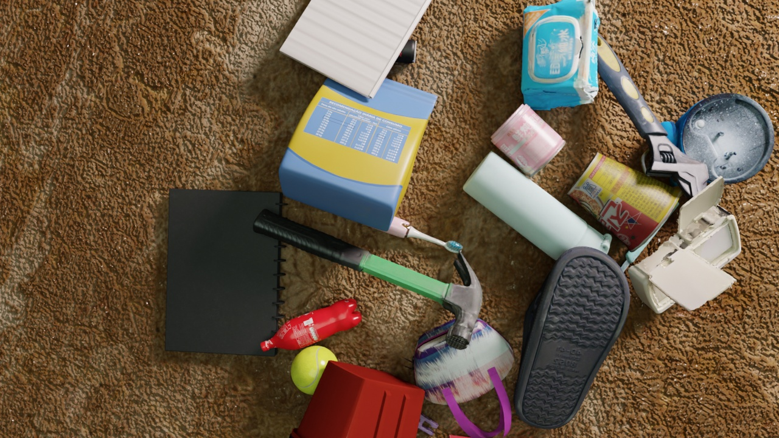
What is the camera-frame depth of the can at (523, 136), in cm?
74.4
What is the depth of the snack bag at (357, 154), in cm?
74.6
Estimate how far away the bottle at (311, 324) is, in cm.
76.9
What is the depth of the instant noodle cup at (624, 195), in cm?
73.2
